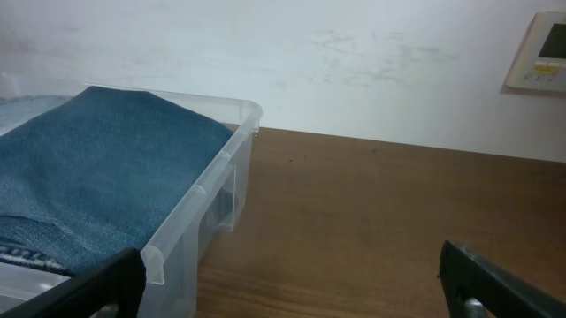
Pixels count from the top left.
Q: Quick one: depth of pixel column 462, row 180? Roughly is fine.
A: 492 mm
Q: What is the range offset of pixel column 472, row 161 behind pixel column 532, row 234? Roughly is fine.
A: 178 mm
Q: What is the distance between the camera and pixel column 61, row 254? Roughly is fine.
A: 190 mm
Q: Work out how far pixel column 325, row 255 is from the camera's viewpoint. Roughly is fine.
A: 326 mm
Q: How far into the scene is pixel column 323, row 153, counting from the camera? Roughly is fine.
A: 549 mm
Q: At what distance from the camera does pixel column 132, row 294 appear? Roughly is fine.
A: 87 mm
